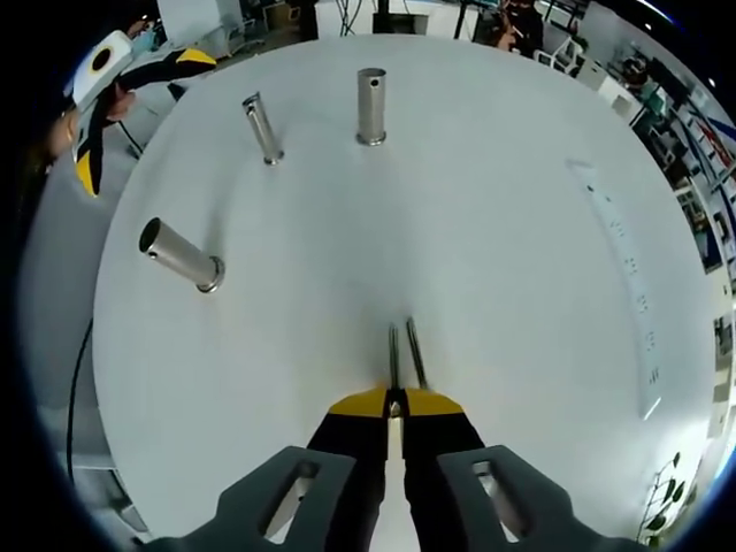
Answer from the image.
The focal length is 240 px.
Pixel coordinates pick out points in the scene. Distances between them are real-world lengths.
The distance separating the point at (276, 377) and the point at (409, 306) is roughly 0.088 m.
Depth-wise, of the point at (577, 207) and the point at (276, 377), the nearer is the point at (276, 377).
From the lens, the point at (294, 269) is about 0.141 m away.
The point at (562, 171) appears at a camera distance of 0.185 m.
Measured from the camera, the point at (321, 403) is 0.118 m away.
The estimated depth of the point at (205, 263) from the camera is 0.121 m.
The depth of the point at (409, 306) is 0.137 m.
